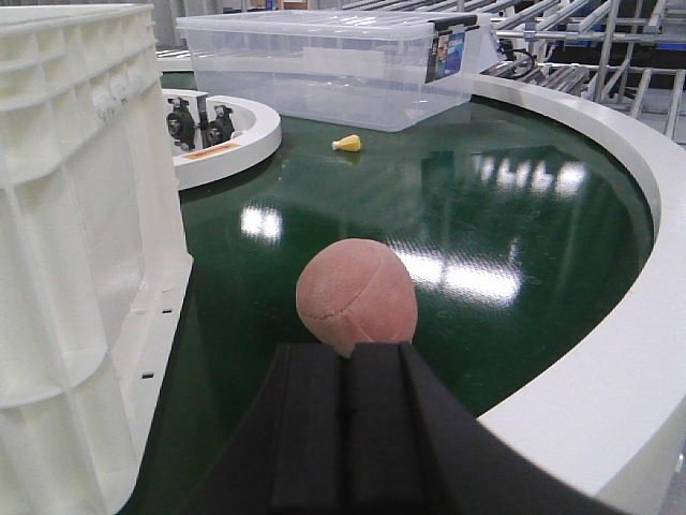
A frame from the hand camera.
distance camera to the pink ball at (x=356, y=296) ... 12.6in
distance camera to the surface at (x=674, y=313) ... 12.8in
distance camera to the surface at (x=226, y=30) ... 39.9in
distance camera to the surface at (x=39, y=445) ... 8.9in
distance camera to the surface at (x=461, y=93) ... 41.8in
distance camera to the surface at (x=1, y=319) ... 8.0in
